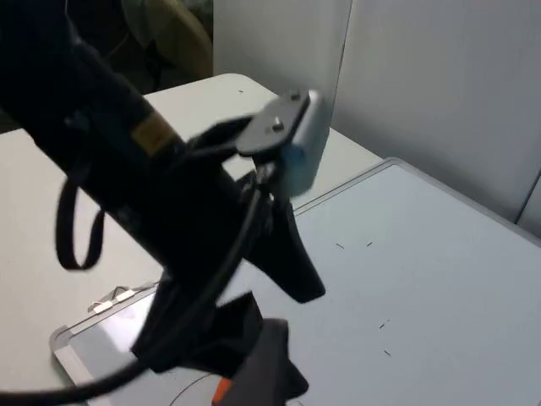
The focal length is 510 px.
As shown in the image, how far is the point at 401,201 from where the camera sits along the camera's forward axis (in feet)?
2.53

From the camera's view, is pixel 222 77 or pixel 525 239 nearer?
pixel 525 239

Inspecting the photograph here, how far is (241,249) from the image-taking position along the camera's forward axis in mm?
233

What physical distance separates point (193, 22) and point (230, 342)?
1899 millimetres

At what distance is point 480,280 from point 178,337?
1.759 ft

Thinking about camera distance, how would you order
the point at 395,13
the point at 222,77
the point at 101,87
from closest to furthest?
the point at 101,87
the point at 395,13
the point at 222,77

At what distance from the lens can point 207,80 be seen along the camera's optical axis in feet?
3.44

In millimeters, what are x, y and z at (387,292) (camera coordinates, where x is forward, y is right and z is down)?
(624, 142, 90)

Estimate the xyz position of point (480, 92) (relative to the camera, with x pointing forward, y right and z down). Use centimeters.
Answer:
(74.9, 30.4, -18.1)

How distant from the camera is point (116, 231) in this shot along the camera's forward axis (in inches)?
26.61

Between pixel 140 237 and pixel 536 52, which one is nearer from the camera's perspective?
pixel 140 237

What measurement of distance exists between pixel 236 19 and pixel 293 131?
971mm

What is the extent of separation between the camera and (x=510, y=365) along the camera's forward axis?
1.831 ft

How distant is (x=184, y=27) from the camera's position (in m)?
1.99

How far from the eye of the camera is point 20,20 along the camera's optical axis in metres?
0.20

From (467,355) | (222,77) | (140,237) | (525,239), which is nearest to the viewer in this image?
(140,237)

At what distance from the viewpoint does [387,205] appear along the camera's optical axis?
762 millimetres

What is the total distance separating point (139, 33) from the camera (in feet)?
6.88

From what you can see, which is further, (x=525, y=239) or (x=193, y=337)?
(x=525, y=239)

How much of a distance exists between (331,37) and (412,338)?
58.5cm

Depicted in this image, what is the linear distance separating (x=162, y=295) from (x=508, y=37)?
636 mm

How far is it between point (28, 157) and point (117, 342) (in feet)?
1.28

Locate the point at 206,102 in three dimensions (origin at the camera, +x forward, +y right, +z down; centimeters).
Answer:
(97.8, -11.9, -21.9)
